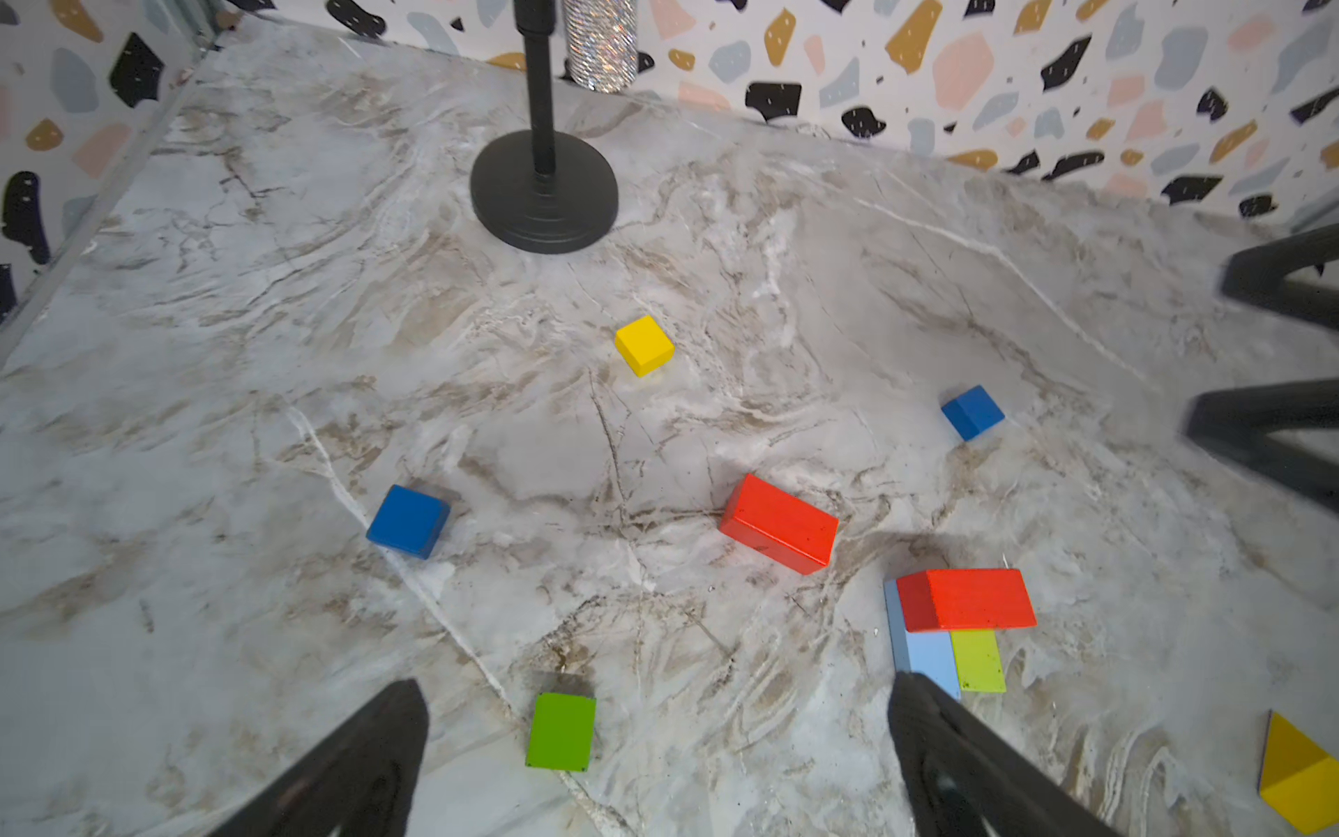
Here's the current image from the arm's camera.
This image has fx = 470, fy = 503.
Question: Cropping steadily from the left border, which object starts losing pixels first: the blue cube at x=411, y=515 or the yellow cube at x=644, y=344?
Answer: the blue cube

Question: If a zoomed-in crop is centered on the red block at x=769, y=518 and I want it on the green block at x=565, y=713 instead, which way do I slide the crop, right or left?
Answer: left

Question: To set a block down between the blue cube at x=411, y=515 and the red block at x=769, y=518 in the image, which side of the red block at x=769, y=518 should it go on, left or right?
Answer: left

